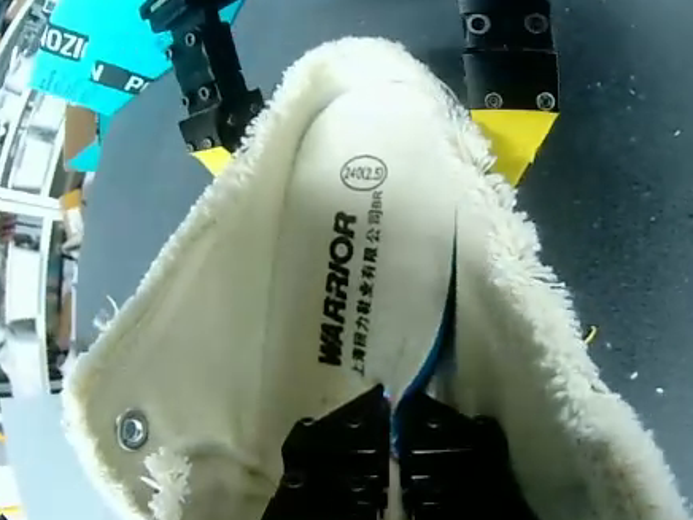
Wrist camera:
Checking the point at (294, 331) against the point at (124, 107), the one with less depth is the point at (294, 331).
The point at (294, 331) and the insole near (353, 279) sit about 0.025 m from each other.
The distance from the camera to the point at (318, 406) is 0.100 m.
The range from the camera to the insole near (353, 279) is 0.097 m.
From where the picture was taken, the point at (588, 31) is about 0.090 m away.
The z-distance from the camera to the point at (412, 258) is 0.092 m.
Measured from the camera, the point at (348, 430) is 0.077 m away.
